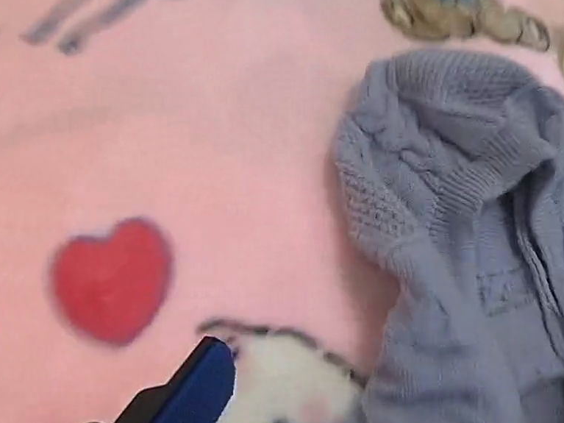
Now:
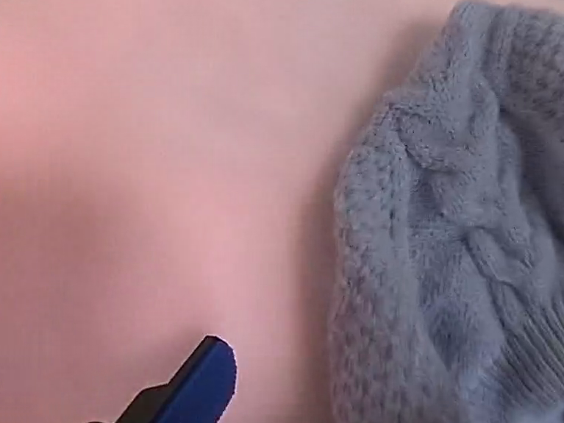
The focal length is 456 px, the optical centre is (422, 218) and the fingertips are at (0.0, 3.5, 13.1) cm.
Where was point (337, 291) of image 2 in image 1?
[345, 193]
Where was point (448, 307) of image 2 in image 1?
[399, 188]
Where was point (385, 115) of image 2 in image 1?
[347, 118]
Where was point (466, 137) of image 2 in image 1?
[385, 113]
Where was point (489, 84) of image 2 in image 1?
[391, 91]
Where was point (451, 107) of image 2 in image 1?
[375, 104]
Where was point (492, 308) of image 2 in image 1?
[423, 183]
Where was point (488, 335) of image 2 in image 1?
[426, 196]
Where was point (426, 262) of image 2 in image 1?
[383, 172]
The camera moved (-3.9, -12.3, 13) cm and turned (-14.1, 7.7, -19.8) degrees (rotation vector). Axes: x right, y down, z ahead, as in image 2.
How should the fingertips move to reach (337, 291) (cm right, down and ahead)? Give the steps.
In image 1: (345, 193)
Lens distortion: small
Corrected for the turn = (345, 193) rotated by (14.1, -7.7, 19.8) degrees = (310, 37)
Shift in y = 37 − 291 = -254 px
Pixels from centre = 37 − 218 = -181 px
Depth = (focal length × move down − pixels from centre × move ahead) ÷ shift = (456 × (-12.3) − (-181) × 13) ÷ (-254) = (-5608.8 − (-2353)) ÷ (-254) = -3255.8 ÷ (-254) = 12.8 cm
Right of the camera = (x − centre x) × depth ÷ focal length = (337 − 422) × 12.8 ÷ 456 = -2.4 cm
Down from the camera = (y − centre y) × depth ÷ focal length = (291 − 218) × 12.8 ÷ 456 = 2.0 cm
Offset = (right, down, depth) − fingertips = (-2.4, 2.0, 12.8) − (0.0, 3.5, 13.1) = (-2.4, -1.5, -0.3) cm
Between the fingers? maybe
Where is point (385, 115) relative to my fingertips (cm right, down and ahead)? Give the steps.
In image 1: (347, 118)
Lens distortion: small
Corrected for the turn = (347, 118) rotated by (14.1, -7.7, 19.8) degrees = (337, -46)
Shift in y = -46 − 115 = -161 px
Pixels from centre = -46 − 218 = -264 px
Depth = (focal length × move down − pixels from centre × move ahead) ÷ shift = (456 × (-12.3) − (-264) × 13) ÷ (-161) = (-5608.8 − (-3432)) ÷ (-161) = -2176.8 ÷ (-161) = 13.5 cm
Right of the camera = (x − centre x) × depth ÷ focal length = (385 − 422) × 13.5 ÷ 456 = -1.1 cm
Down from the camera = (y − centre y) × depth ÷ focal length = (115 − 218) × 13.5 ÷ 456 = -3.0 cm
Offset = (right, down, depth) − fingertips = (-1.1, -3.0, 13.5) − (0.0, 3.5, 13.1) = (-1.1, -6.5, 0.4) cm
Between the fingers? no
